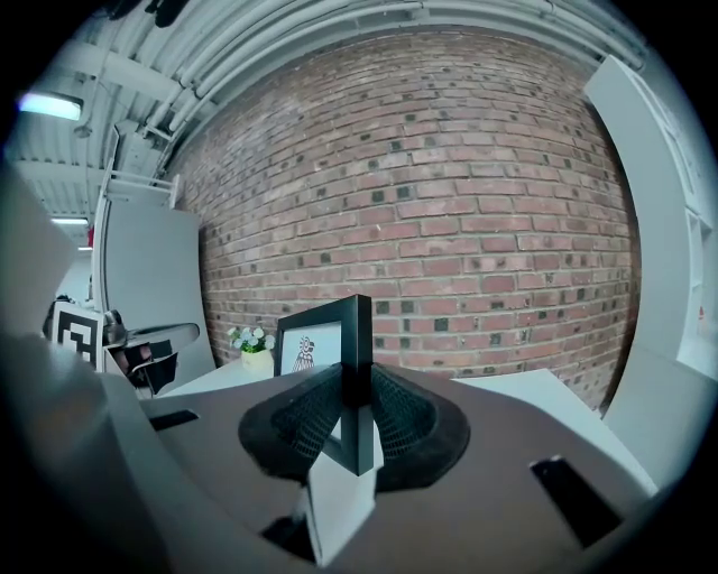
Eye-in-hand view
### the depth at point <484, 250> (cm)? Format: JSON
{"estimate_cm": 42.2}

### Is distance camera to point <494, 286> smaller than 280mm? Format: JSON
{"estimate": false}

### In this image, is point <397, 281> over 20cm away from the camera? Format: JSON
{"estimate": true}

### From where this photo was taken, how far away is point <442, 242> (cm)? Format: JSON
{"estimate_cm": 45.5}

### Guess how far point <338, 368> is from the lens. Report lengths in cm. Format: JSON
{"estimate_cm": 10.5}

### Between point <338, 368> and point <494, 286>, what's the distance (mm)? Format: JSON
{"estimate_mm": 517}

